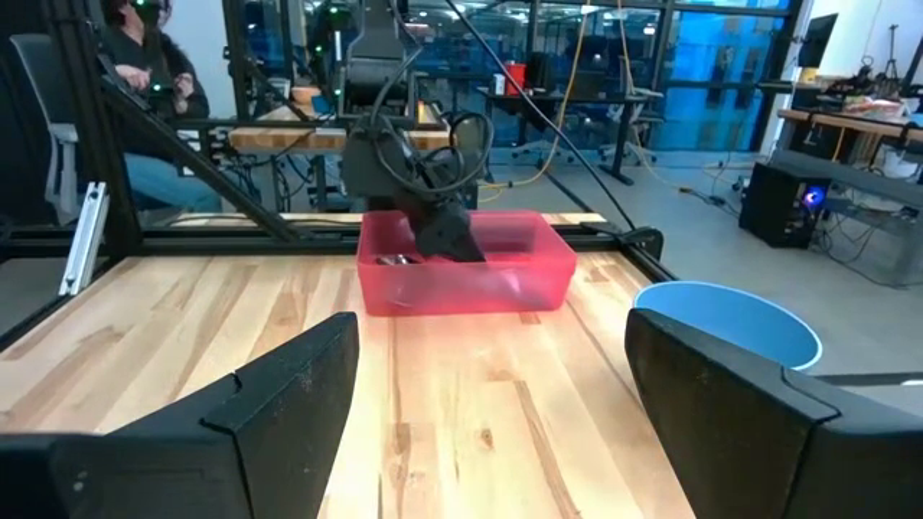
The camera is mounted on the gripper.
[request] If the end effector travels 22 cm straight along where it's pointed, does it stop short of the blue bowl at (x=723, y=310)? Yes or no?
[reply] yes
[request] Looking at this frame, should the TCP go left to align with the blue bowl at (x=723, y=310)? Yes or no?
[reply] no
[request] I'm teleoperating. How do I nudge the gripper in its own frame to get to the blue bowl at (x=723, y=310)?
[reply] right: 25.3 cm; down: 16.1 cm; forward: 32.4 cm
